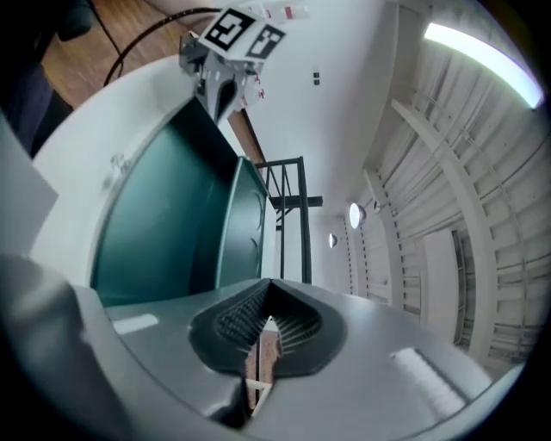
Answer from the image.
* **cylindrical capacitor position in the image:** Not in the image.
* **the box at (164, 215) camera distance (centimetres):** 12
* **the surface at (364, 290) / the surface at (220, 250) distance (centimetres):** 363
